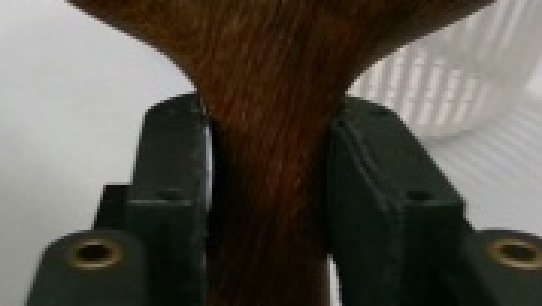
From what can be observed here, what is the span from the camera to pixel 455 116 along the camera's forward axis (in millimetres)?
270

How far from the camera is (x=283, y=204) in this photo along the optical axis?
0.284ft

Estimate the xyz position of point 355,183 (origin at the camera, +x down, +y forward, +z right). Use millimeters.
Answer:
(3, 79, 10)

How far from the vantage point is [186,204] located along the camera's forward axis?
0.228 feet

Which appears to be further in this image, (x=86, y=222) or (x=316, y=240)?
(x=86, y=222)

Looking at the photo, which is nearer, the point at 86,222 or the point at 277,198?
the point at 277,198

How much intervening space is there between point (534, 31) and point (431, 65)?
4.3 cm

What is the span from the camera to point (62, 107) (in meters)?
0.283

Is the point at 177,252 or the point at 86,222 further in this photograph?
the point at 86,222

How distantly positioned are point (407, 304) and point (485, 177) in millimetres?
205

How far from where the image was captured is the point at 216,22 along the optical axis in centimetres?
8.2

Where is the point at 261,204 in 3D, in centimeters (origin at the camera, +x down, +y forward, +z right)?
(0.7, 8.6, -0.1)

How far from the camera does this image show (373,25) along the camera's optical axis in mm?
84

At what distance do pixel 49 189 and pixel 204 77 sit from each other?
0.603ft

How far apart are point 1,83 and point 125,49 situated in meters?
0.061

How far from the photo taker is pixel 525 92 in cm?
30.4

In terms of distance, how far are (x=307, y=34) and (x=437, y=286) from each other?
33mm

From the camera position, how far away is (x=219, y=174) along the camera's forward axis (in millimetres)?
87

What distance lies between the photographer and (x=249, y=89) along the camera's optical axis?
0.084 meters

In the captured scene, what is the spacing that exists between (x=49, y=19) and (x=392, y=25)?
284 mm

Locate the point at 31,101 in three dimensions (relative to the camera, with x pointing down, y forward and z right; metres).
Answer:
(-0.023, 0.284, -0.107)
